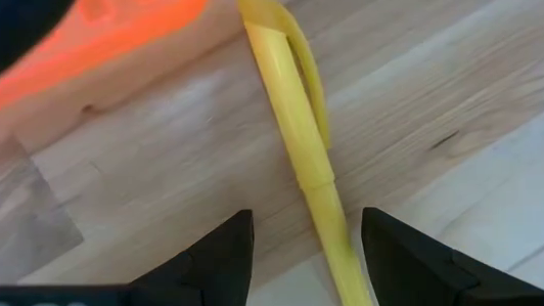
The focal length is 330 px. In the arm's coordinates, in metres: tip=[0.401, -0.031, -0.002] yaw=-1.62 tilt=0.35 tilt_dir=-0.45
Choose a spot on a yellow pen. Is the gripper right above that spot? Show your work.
Yellow pen: pixel (277, 39)
Going straight down, the gripper lands at: (311, 224)
Gap right in the picture ≈ -0.012 m
Gap up in the picture ≈ 0.059 m
Picture right, in the arm's axes = (cos(yaw), sin(yaw)) = (cos(-1.62), sin(-1.62)) = (-0.049, -0.999)
Picture up, in the arm's axes = (-sin(yaw), cos(yaw)) = (0.999, -0.049)
Move = gap right × picture right + gap up × picture up = -0.012 × (-0.049, -0.999) + 0.059 × (0.999, -0.049) = (0.060, 0.009) m
Target = tip + move = (0.401, -0.031) + (0.060, 0.009) = (0.461, -0.022) m
Length of the move = √(0.060² + 0.009²) = 0.061 m
Lined up (within 0.02 m)? 0.061 ≥ 0.02, so no
